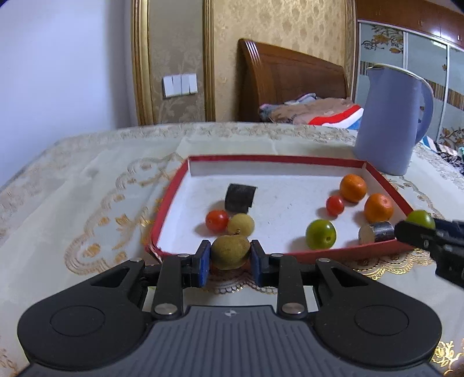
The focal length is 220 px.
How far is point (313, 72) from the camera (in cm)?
152.4
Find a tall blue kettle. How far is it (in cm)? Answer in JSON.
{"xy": [390, 127], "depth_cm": 34.1}
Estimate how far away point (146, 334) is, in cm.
4.7
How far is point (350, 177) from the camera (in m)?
0.28
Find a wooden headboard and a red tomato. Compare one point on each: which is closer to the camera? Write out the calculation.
Wooden headboard: pixel (279, 75), depth ≈ 122.9 cm
Red tomato: pixel (216, 220), depth ≈ 23.0 cm
Comparison: 23.0 < 122.9
Answer: red tomato
